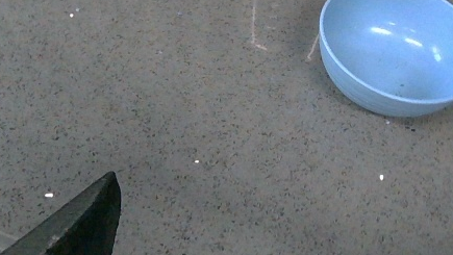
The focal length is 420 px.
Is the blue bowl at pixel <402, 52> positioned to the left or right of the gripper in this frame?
right
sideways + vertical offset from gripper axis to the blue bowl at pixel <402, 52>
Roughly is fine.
right 13 cm, then down 8 cm
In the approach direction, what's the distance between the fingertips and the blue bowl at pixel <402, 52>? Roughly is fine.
27 cm
